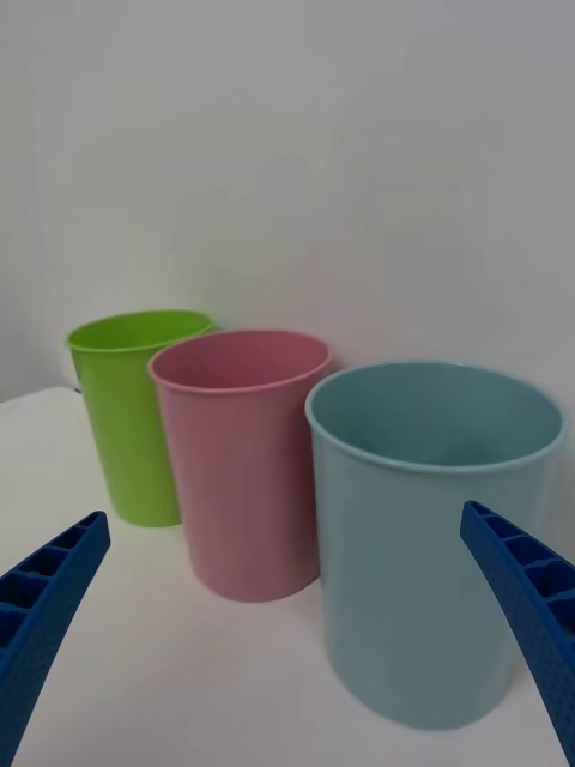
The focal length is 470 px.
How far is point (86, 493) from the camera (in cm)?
62.3
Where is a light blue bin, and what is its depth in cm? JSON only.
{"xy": [431, 538], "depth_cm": 26.2}
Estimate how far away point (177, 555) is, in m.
0.508
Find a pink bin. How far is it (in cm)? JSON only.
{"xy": [244, 461], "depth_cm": 38.1}
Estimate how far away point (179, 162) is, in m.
0.533
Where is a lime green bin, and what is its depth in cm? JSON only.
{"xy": [133, 414], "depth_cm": 49.1}
